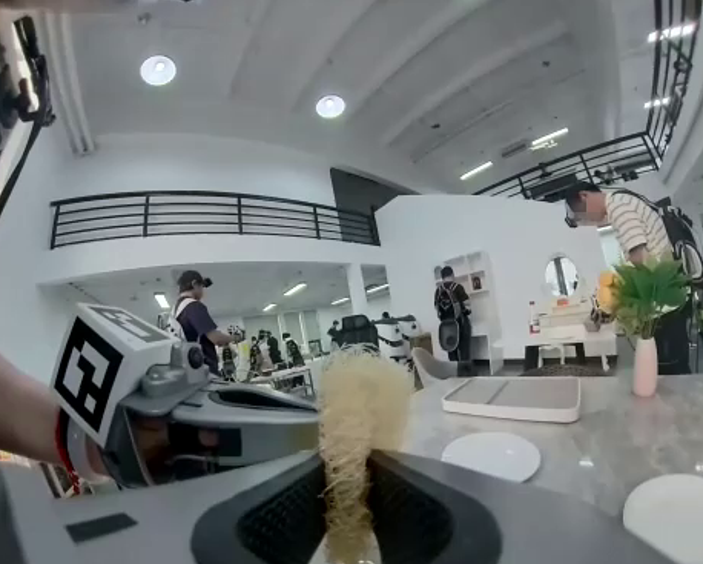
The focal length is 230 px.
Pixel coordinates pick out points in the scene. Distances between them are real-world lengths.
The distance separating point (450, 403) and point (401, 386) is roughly 0.49 m.
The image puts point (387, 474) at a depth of 0.07 m.
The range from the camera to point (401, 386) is 0.11 m.
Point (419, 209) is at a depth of 4.39 m.
